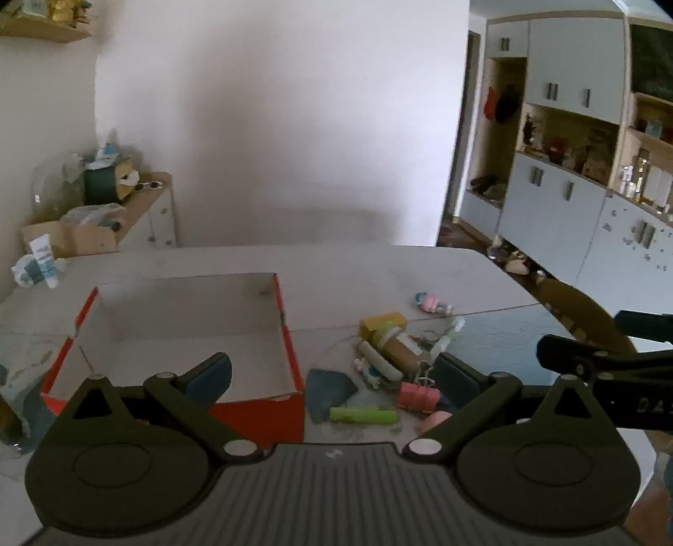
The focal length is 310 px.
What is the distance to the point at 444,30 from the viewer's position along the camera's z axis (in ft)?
3.325

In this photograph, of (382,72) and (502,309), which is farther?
(382,72)

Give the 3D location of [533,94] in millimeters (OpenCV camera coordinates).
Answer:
(1631, -1502, 1827)

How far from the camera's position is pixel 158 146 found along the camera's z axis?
3.499 ft

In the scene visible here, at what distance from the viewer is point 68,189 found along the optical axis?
684 mm

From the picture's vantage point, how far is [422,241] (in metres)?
1.591

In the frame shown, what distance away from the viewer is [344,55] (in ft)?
3.406

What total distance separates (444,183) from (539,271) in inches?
54.88

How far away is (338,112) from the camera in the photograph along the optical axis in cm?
117.2

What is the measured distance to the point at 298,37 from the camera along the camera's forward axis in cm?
96.5

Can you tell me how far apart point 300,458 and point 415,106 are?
4.769 feet

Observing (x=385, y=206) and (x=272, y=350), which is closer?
(x=272, y=350)

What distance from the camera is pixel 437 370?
12.8cm

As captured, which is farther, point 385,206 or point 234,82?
point 385,206

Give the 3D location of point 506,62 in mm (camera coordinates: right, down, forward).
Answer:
(1672, -2088, 2134)

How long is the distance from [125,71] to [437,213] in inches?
63.06

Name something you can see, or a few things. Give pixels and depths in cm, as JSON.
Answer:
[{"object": "green tube", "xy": [364, 416], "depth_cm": 34.8}, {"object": "red cardboard box", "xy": [295, 370], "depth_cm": 29.0}, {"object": "brown bottle", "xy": [400, 351], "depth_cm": 41.4}, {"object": "yellow box", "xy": [381, 321], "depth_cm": 47.9}, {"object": "pink binder clip", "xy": [419, 397], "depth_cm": 36.2}, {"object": "pink toy", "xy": [429, 301], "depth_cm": 55.2}]

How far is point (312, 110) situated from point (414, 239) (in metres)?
0.810
